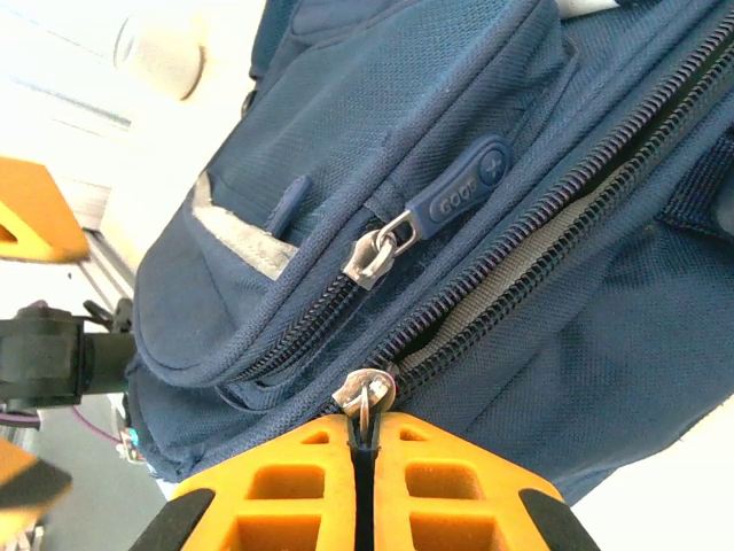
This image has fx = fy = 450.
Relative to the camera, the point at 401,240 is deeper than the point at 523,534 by 4.7 cm.
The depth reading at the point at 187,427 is 13.5 cm.
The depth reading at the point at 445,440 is 7.8 cm.
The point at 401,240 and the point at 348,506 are 5.7 cm apart.
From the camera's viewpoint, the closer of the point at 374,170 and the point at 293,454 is the point at 293,454.
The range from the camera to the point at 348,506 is 5.9 cm.
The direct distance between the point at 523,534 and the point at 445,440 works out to 2.5 cm.
